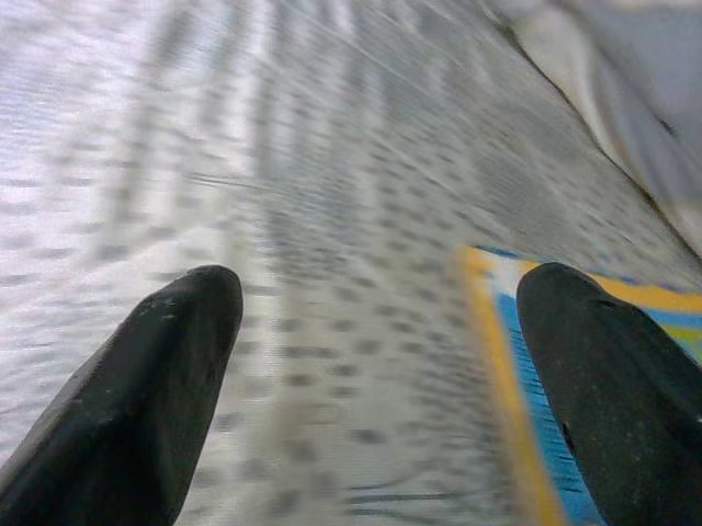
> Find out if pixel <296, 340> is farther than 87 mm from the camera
Yes.
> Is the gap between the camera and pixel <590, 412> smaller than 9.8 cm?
Yes.
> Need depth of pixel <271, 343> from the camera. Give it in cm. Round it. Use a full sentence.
Pixel <271, 343> is at a depth of 16 cm.
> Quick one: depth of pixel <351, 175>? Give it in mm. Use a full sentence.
In camera coordinates, pixel <351, 175> has a depth of 241 mm.
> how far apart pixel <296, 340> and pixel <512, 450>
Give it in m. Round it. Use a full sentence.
The distance of pixel <296, 340> from pixel <512, 450> is about 0.09 m.
